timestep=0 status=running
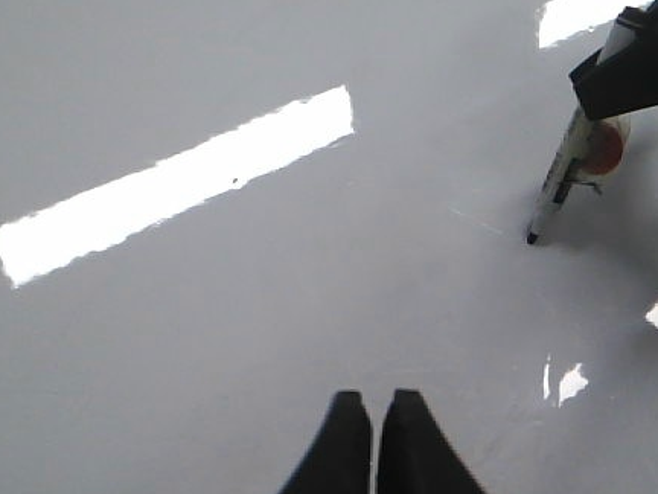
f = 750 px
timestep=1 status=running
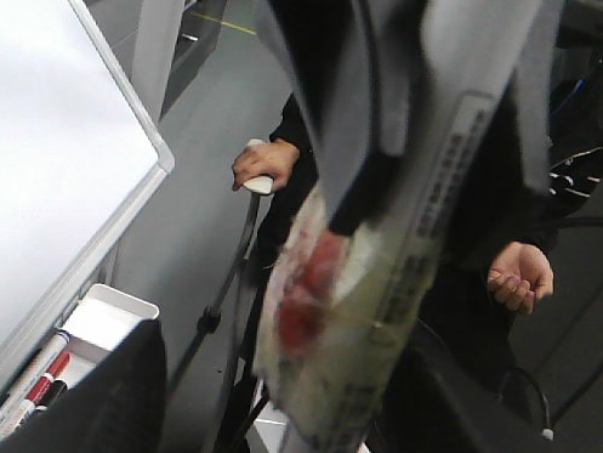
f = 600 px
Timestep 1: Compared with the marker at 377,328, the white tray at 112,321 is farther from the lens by 58 centimetres.
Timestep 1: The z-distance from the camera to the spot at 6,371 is 37 centimetres.
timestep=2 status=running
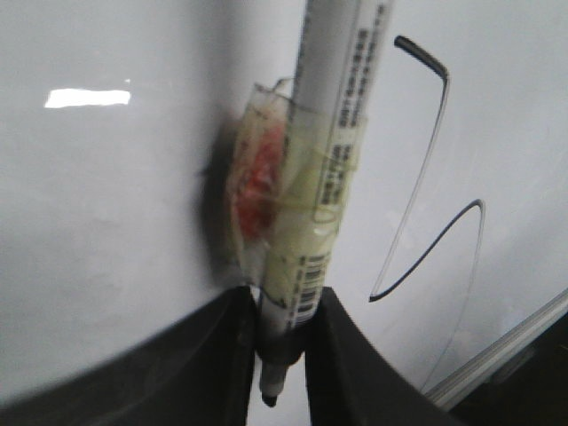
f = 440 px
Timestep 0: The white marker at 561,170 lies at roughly 40 centimetres from the camera.
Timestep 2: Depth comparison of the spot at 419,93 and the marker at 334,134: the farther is the spot at 419,93.
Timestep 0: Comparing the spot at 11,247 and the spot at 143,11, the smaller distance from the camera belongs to the spot at 11,247.
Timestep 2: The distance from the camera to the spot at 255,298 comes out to 11 centimetres.
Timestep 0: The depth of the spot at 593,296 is 41 centimetres.
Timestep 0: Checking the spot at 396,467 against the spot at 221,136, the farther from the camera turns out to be the spot at 221,136.
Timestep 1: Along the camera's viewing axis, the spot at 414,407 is 10 centimetres out.
